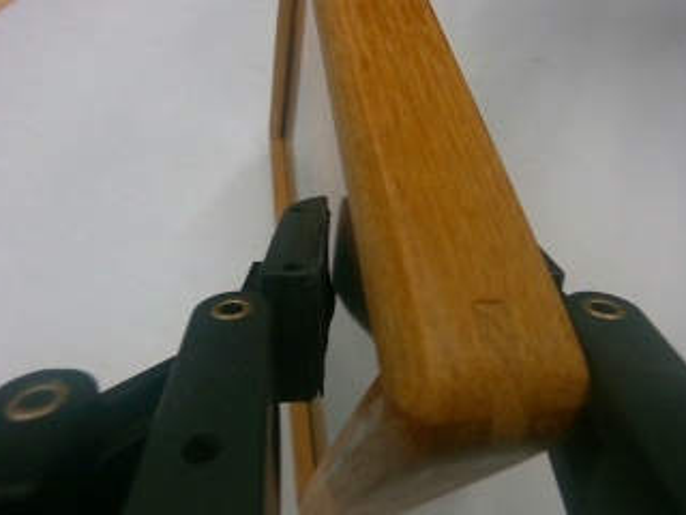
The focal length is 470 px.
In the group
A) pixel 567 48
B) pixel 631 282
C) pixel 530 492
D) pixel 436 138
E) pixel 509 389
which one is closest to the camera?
pixel 509 389

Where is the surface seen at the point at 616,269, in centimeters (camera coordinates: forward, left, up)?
(18.3, -11.1, -0.5)

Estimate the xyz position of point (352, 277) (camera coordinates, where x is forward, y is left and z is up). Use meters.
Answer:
(0.089, -0.002, -0.004)

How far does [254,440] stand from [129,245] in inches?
7.46

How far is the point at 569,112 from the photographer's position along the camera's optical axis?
23.0 cm

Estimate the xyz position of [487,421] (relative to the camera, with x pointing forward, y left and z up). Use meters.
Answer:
(0.062, -0.020, -0.022)

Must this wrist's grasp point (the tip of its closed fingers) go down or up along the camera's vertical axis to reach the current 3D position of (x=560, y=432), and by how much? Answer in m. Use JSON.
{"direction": "down", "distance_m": 0.030}

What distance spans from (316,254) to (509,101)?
19.3 cm

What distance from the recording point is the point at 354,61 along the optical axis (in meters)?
0.10

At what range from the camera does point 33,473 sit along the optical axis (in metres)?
0.05

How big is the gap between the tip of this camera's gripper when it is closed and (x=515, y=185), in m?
0.13

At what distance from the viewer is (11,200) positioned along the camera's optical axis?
0.812ft

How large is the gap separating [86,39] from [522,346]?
1.205ft

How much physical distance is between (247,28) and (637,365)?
0.31 m

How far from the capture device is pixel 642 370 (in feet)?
0.21

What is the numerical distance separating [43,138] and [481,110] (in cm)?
24.6

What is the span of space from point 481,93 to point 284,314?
0.681ft

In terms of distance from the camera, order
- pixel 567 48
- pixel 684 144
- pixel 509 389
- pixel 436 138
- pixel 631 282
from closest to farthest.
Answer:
1. pixel 509 389
2. pixel 436 138
3. pixel 631 282
4. pixel 684 144
5. pixel 567 48

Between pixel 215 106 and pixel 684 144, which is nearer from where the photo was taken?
pixel 684 144

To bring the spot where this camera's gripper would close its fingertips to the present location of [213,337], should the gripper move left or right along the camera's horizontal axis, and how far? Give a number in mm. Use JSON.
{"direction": "left", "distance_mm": 29}

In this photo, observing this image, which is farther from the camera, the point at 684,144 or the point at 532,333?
the point at 684,144

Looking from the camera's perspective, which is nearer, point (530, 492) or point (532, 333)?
point (532, 333)

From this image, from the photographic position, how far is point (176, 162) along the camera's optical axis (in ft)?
0.81

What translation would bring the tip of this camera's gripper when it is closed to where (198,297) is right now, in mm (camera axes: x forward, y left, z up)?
(92, 70, -21)

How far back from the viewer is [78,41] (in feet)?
1.07

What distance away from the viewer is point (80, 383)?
0.07 m

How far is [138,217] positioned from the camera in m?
0.23
